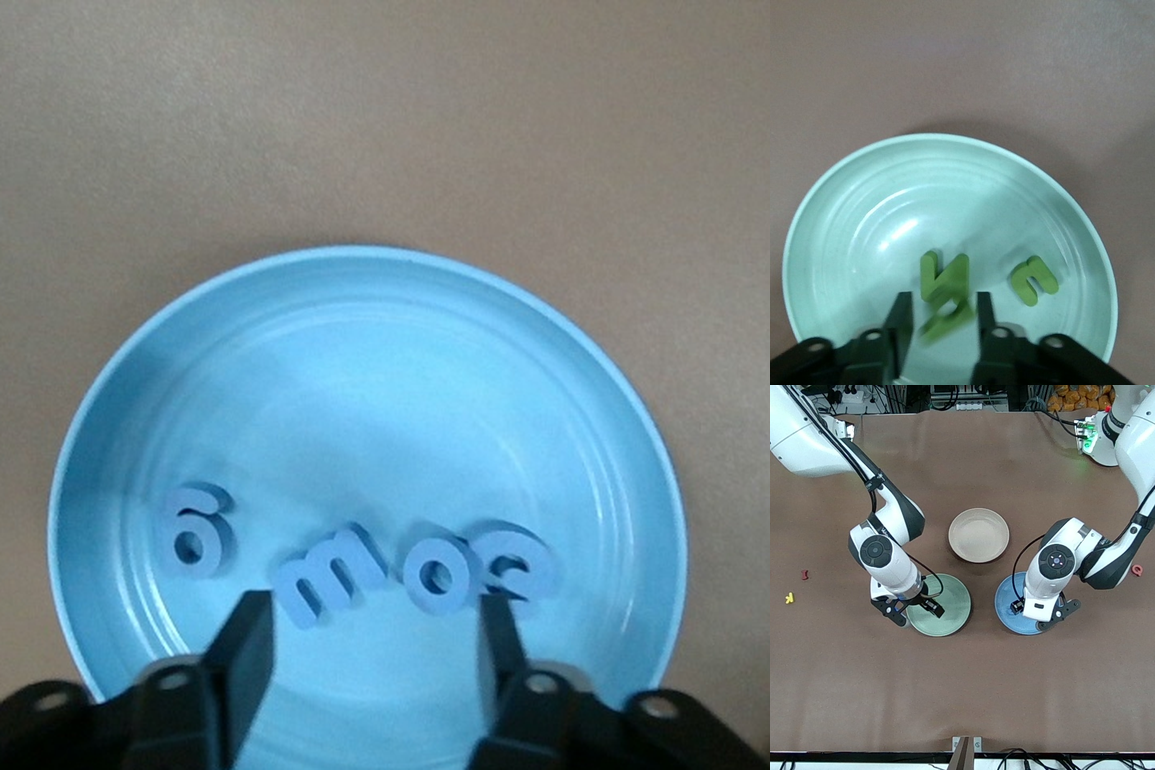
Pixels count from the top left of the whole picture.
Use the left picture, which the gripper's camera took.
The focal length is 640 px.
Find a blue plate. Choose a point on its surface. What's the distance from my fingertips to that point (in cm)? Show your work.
Where the fingertips would meet: pixel (375, 642), depth ≈ 16.4 cm
Blue plate: pixel (379, 329), depth ≈ 19.6 cm
Ahead = object depth - fingertip depth = 19.6 - 16.4 = 3.2 cm
Right of the fingertips ≈ -0.1 cm
Down from the fingertips ≈ -8.4 cm
Total distance = sqrt(ahead^2 + right^2 + down^2) = sqrt(3.2^2 + (-0.1)^2 + (-8.4)^2) = 9.0 cm
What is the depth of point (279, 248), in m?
0.203
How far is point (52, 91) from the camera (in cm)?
19.9
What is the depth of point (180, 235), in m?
0.204
